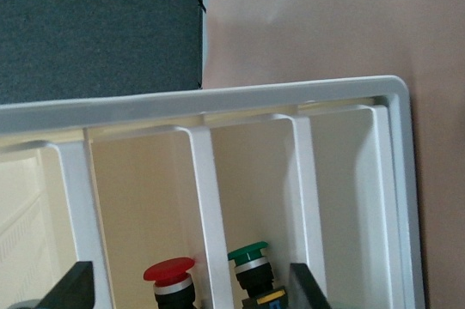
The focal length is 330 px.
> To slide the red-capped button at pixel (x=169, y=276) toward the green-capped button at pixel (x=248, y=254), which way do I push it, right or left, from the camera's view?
right
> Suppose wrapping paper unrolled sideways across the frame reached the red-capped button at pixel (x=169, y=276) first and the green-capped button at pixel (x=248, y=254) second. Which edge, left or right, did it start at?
left
